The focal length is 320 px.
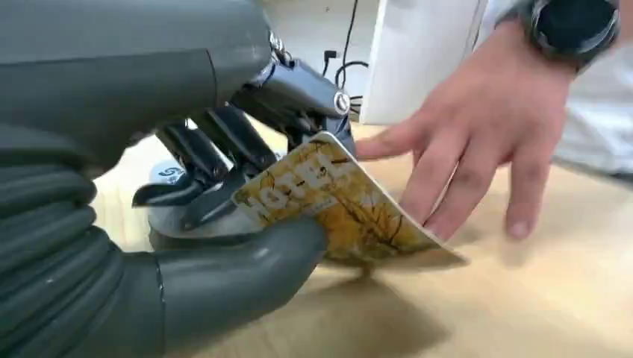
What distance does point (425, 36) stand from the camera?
462mm

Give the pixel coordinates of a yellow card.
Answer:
(340, 205)

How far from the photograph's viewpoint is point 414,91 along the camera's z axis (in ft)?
1.625
